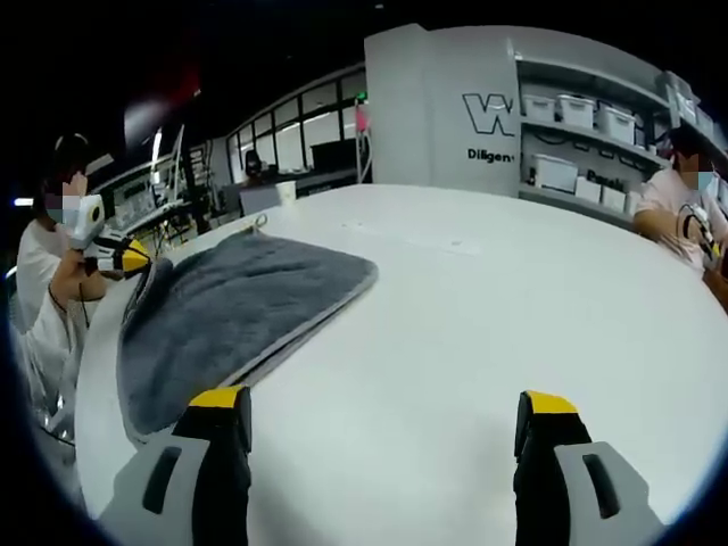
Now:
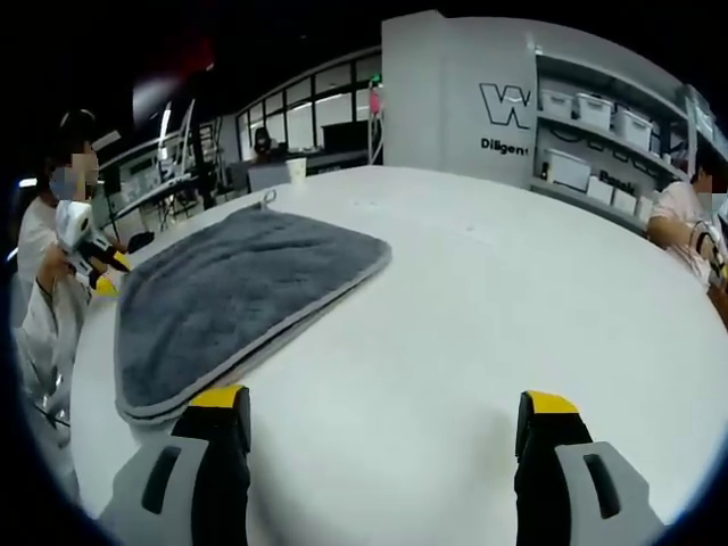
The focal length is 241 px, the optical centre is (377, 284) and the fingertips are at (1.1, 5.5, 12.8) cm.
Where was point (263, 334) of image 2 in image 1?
[258, 355]
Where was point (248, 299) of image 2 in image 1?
[244, 323]
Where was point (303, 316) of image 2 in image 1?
[295, 336]
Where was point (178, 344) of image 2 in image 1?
[178, 367]
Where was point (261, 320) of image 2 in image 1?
[255, 342]
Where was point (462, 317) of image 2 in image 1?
[450, 330]
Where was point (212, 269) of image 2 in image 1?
[207, 294]
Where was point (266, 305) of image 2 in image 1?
[260, 328]
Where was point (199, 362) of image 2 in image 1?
[199, 383]
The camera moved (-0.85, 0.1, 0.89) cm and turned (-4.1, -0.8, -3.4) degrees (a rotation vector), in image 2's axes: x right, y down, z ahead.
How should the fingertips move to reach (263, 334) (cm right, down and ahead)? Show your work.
Match in image 1: (258, 355)
Lens distortion: too large to triangulate
Estimated depth ≈ 16.0 cm
Right of the camera ≈ -8.4 cm
Down from the camera ≈ 3.7 cm
From the fingertips = (right, down, depth) − fingertips = (-8.4, 3.7, 16.0) − (1.1, 5.5, 12.8) = (-9.5, -1.8, 3.2) cm
Would closing now pinch that exact spot? no
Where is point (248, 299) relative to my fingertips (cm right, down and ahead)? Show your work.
Match in image 1: (244, 323)
Lens distortion: too large to triangulate
Estimated depth ≈ 19.7 cm
Right of the camera ≈ -11.8 cm
Down from the camera ≈ 1.4 cm
From the fingertips = (right, down, depth) − fingertips = (-11.8, 1.4, 19.7) − (1.1, 5.5, 12.8) = (-12.9, -4.1, 6.9) cm
Would closing now pinch that exact spot? no
